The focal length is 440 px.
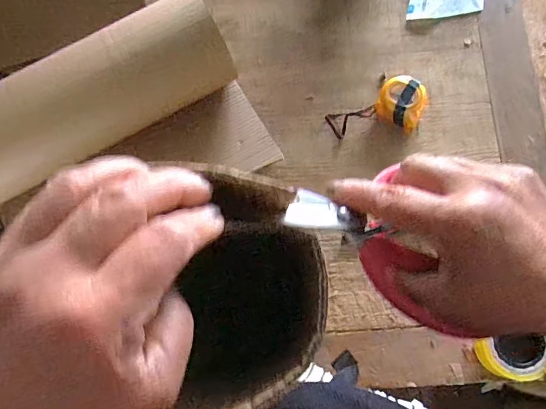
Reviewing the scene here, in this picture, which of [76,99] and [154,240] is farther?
[76,99]

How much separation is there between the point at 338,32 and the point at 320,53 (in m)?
0.050

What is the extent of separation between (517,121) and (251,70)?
45.9cm

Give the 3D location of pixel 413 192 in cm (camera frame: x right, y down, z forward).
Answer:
(7.9, -0.6, 24.5)

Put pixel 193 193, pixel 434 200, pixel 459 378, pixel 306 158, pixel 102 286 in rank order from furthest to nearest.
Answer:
1. pixel 306 158
2. pixel 459 378
3. pixel 434 200
4. pixel 193 193
5. pixel 102 286

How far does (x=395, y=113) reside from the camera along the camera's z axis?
71.5 centimetres

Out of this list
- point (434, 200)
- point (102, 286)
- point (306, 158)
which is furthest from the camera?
point (306, 158)

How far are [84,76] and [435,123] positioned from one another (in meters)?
0.555

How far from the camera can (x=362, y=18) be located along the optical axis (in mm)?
800

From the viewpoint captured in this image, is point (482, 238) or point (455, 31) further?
point (455, 31)

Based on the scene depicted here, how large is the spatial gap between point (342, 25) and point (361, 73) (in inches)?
3.79

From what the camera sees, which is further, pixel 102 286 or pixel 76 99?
pixel 76 99

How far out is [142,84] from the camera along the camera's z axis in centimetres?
68.7

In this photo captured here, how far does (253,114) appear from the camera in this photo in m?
0.759

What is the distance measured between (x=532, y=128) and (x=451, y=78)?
0.519 feet

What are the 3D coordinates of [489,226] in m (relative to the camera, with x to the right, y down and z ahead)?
(0.109, 0.011, 0.217)

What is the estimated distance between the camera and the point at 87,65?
66.5cm

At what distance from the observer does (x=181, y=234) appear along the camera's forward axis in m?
0.185

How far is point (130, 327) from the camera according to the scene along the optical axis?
0.167 metres

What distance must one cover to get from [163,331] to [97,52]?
57.9 centimetres

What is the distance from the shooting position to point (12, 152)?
679mm

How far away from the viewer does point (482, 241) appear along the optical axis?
0.725 ft

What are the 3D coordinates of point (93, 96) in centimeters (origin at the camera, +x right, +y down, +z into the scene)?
(-26.5, -15.8, 68.2)
